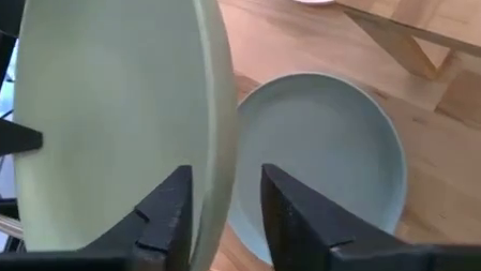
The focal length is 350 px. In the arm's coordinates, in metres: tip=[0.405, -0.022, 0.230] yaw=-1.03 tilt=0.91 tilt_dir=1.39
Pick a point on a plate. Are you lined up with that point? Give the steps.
Plate: pixel (316, 130)
Going straight down, the gripper lands at: (230, 179)
Error right in the image ≈ -0.078 m (measured parallel to the ground, though from here the point appears right of the landing spot)
Error up in the image ≈ 0.051 m
Image right, in the arm's axes = (cos(yaw), sin(yaw)) = (cos(-1.03), sin(-1.03)) = (0.515, -0.857)
Image up, in the arm's axes = (-sin(yaw), cos(yaw)) = (0.857, 0.515)
Move = error right × image right + error up × image up = -0.078 × (0.515, -0.857) + 0.051 × (0.857, 0.515) = (0.004, 0.093) m
Goal = tip + move = (0.405, -0.022) + (0.004, 0.093) = (0.409, 0.071) m
Length of the move = √(0.004² + 0.093²) = 0.093 m
Lined up (within 0.02 m)? 0.093 ≥ 0.02, so no
